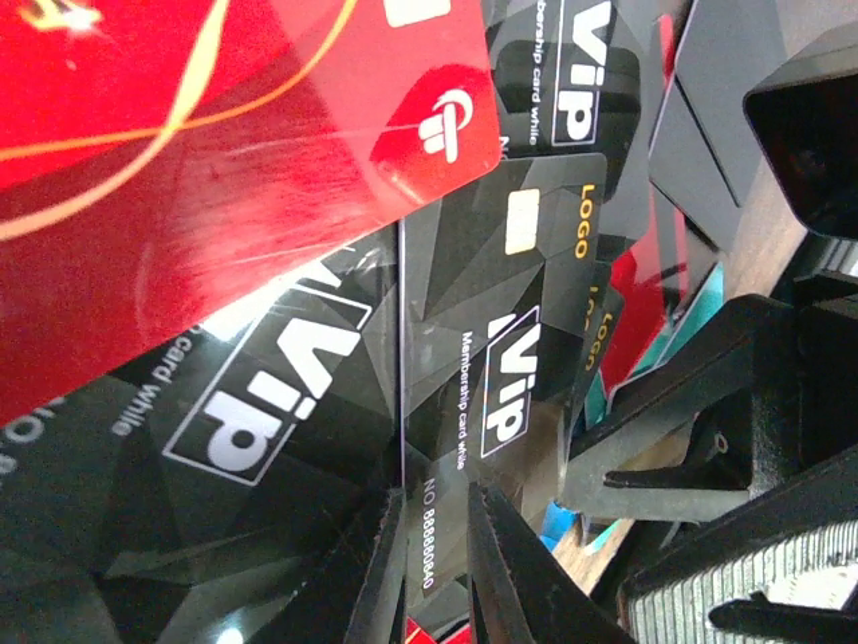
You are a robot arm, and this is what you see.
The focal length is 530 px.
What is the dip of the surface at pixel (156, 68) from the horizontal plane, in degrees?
3

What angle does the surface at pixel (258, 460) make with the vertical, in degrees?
90

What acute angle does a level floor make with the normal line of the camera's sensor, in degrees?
42

